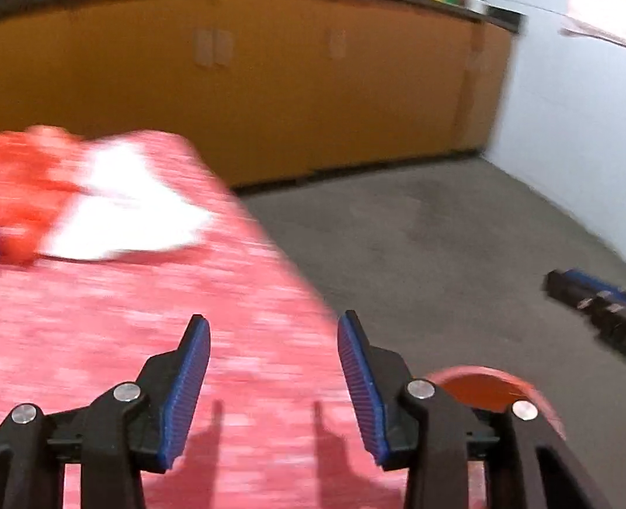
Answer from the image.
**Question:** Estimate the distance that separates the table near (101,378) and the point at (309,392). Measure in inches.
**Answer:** 4.7 in

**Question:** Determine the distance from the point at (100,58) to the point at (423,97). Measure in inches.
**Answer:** 47.4 in

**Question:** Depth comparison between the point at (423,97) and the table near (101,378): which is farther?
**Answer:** the point at (423,97)

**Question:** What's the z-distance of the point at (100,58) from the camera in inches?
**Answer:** 28.3 in

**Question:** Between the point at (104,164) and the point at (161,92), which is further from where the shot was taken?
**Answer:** the point at (161,92)

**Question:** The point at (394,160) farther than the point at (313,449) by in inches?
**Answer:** 58.0 in

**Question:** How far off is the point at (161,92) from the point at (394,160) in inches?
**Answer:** 43.9 in

